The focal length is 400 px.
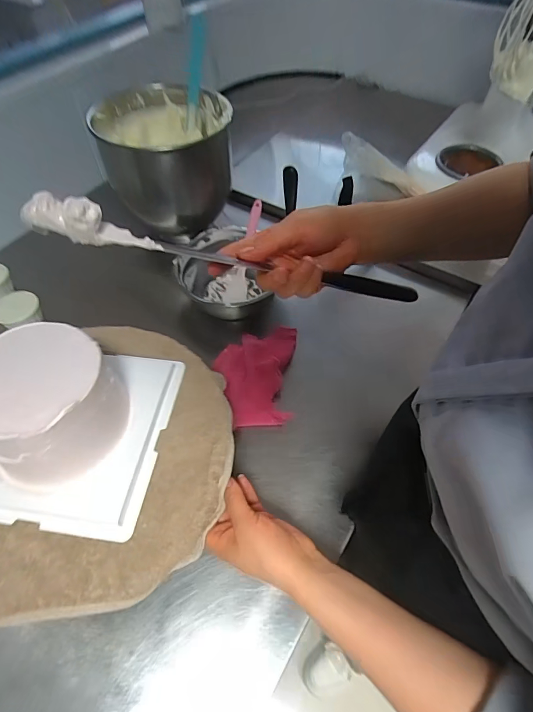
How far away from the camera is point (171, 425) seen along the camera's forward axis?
1.344ft

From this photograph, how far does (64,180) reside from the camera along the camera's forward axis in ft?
3.39

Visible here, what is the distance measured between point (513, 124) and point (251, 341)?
85.2 cm

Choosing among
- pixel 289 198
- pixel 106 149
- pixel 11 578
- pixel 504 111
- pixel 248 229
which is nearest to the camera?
pixel 11 578

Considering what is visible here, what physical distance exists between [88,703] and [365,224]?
52.9 centimetres

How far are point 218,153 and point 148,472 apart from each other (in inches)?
21.79

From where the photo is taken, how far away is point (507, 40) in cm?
64.1

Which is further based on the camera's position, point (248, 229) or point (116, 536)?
point (248, 229)

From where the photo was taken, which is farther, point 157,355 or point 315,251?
point 157,355

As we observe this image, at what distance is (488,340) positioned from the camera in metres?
0.23

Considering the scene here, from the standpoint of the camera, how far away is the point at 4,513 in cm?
35.7

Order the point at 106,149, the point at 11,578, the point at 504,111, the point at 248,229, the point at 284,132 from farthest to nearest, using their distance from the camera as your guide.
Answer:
1. the point at 284,132
2. the point at 504,111
3. the point at 248,229
4. the point at 106,149
5. the point at 11,578

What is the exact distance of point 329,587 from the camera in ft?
1.01

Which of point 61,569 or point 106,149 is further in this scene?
point 106,149

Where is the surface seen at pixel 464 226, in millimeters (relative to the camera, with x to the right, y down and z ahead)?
(177, -115, 357)

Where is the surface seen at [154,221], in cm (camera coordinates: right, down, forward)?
(-19.8, -23.7, 70.5)

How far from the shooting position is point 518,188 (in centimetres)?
34.0

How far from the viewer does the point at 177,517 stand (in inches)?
13.82

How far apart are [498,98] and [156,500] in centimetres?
107.1

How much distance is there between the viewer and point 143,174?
1.993 feet

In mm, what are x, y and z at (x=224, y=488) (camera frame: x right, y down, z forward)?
(-39, 123, 370)

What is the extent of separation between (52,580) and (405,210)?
431mm

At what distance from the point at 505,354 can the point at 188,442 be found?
0.29 metres
